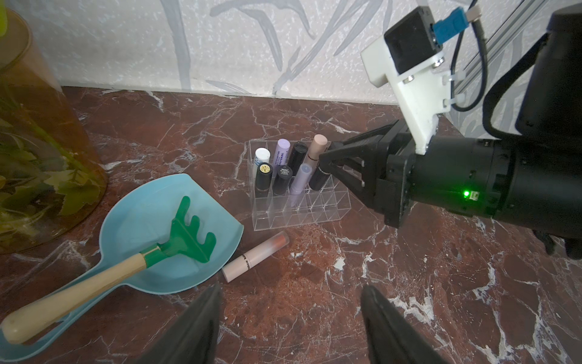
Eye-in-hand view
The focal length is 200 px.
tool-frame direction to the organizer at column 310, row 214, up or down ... down
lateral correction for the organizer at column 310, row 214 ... right
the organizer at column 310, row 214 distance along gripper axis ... 19.9 centimeters
